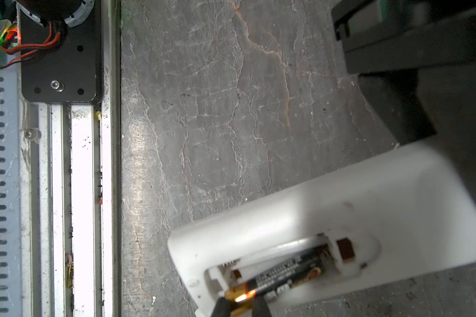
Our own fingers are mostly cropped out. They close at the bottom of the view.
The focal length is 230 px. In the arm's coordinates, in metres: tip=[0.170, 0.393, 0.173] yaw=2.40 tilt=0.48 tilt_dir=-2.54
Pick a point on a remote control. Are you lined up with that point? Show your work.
Remote control: at (338, 204)
Spot straight below the gripper: (222, 223)
Gap right in the picture ≈ 0.034 m
Gap up in the picture ≈ 0.040 m
Picture right, in the arm's axes = (cos(yaw), sin(yaw)) = (cos(2.40), sin(2.40)) = (-0.737, 0.675)
Picture up, in the arm's axes = (-sin(yaw), cos(yaw)) = (-0.675, -0.737)
Move = gap right × picture right + gap up × picture up = 0.034 × (-0.737, 0.675) + 0.040 × (-0.675, -0.737) = (-0.052, -0.007) m
Target = tip + move = (0.170, 0.393) + (-0.052, -0.007) = (0.118, 0.386) m
Distance to move = √((-0.052)² + (-0.007)²) = 0.052 m
Lined up (within 0.02 m)? 0.052 ≥ 0.02, so no
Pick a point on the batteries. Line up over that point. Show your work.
Batteries: at (283, 275)
Spot straight below the gripper: (222, 223)
Gap right in the picture ≈ 0.018 m
Gap up in the picture ≈ 0.012 m (measured parallel to the ground, though from here the point appears below the landing spot)
Picture right, in the arm's axes = (cos(yaw), sin(yaw)) = (cos(2.40), sin(2.40)) = (-0.737, 0.675)
Picture up, in the arm's axes = (-sin(yaw), cos(yaw)) = (-0.675, -0.737)
Move = gap right × picture right + gap up × picture up = 0.018 × (-0.737, 0.675) + 0.012 × (-0.675, -0.737) = (-0.021, 0.003) m
Target = tip + move = (0.170, 0.393) + (-0.021, 0.003) = (0.149, 0.396) m
Distance to move = √((-0.021)² + 0.003²) = 0.021 m
Lined up before moving (within 0.02 m)? 0.021 ≥ 0.02, so no
